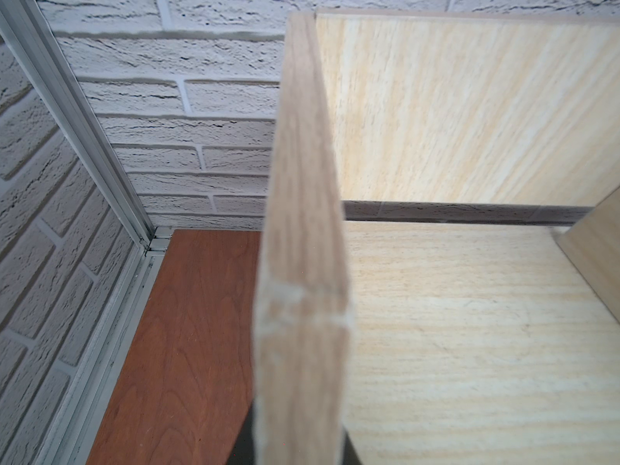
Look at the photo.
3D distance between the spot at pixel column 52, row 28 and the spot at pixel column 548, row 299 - 52.8 centimetres
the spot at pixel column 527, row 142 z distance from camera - 14.6 centimetres
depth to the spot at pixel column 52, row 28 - 27.6 centimetres
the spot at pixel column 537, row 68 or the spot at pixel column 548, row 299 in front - the spot at pixel column 537, row 68
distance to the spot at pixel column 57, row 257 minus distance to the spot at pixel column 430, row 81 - 20.8 centimetres
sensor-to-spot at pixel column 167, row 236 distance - 50.6 centimetres
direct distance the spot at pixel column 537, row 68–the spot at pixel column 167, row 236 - 55.3 centimetres
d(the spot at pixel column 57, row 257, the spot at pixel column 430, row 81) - 46.0 centimetres
